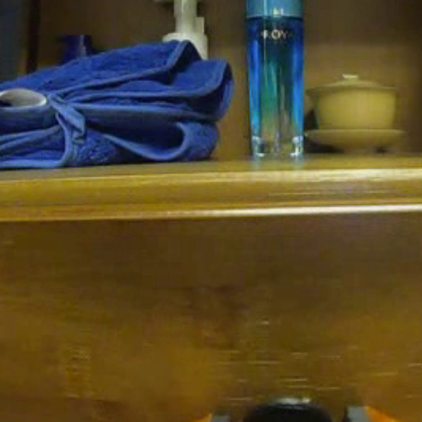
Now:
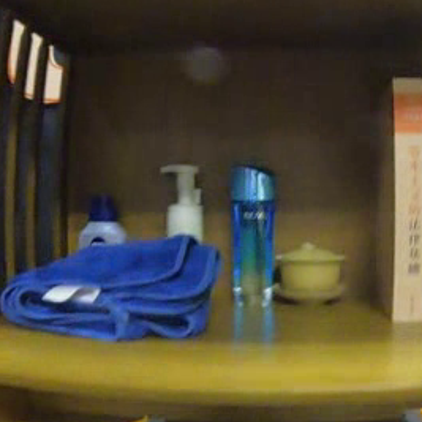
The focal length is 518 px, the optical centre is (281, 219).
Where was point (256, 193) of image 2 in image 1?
[278, 8]
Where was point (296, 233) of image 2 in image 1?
[333, 65]
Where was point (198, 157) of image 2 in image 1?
out of view
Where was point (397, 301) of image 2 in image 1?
out of view
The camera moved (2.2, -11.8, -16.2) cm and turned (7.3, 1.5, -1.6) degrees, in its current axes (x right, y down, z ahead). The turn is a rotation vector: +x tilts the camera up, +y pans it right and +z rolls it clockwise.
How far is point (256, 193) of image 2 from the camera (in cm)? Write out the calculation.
Same point in image 1: (278, 8)
Lens distortion: too large to triangulate
Depth ≈ 60.6 cm
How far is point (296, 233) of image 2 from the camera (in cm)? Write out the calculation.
Same point in image 1: (333, 65)
Lens distortion: too large to triangulate
Depth ≈ 67.6 cm
